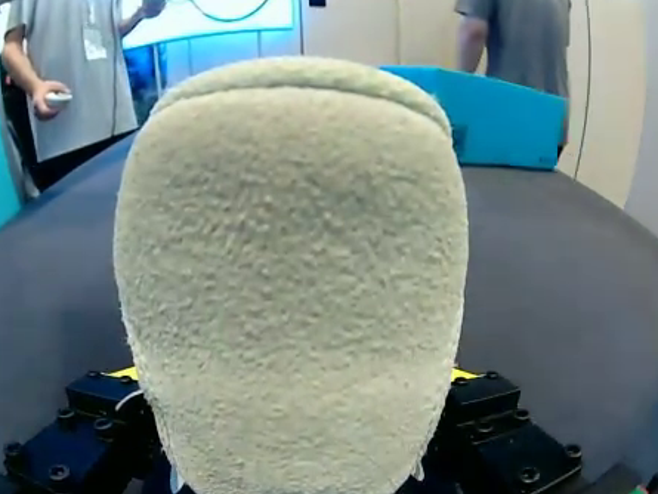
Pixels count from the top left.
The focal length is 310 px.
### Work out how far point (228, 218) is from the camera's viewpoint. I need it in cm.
5 cm

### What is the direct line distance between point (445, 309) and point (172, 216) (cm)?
5 cm

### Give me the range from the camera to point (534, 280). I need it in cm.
20 cm

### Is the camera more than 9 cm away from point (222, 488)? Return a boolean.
False

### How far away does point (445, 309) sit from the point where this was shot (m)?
0.06 m

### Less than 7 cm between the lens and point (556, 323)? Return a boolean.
False

